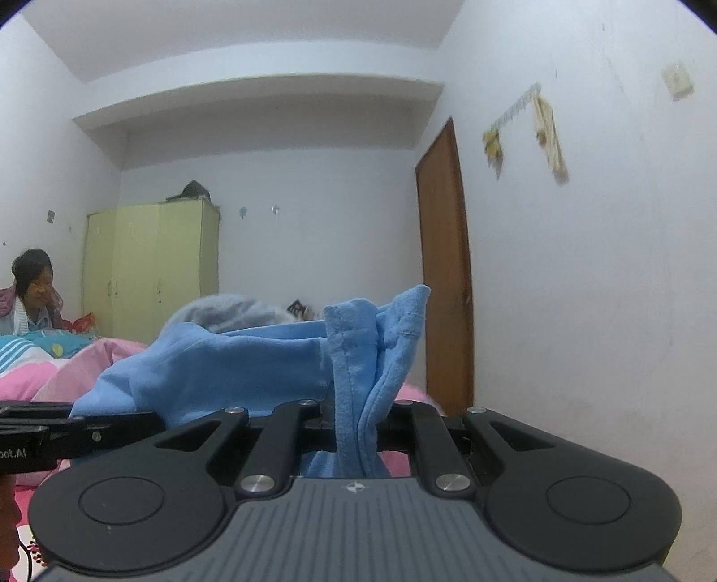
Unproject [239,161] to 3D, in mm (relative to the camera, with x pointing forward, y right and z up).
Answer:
(2378, -919, 1172)

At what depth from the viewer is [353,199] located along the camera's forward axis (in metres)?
2.470

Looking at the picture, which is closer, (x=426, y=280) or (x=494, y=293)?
(x=494, y=293)

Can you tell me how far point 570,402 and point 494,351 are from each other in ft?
1.821

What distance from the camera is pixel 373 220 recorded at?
2.477m

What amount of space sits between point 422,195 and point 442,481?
8.272ft

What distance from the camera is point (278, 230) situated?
7.878 feet

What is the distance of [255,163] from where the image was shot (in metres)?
2.394

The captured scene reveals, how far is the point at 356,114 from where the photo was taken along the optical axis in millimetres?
2462

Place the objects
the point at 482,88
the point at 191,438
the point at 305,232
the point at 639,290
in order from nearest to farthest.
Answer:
the point at 191,438
the point at 639,290
the point at 482,88
the point at 305,232

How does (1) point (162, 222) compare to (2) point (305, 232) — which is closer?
(1) point (162, 222)

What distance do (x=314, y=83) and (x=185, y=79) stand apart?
880 mm

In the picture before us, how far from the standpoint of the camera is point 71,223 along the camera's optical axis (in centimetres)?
168.6

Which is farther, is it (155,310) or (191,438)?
(155,310)

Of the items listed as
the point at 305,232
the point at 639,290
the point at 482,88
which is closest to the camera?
the point at 639,290

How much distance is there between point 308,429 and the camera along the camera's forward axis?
9.0cm

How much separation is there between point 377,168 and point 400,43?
1.030 metres

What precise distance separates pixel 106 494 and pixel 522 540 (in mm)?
72

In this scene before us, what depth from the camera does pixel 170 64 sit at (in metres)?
1.592

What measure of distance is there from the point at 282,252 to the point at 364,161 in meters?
0.972

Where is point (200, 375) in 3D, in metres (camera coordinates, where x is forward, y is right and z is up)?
(0.150, -0.075, -0.032)

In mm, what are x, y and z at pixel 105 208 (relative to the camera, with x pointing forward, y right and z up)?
(2070, -2015, 809)

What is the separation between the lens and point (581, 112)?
751mm
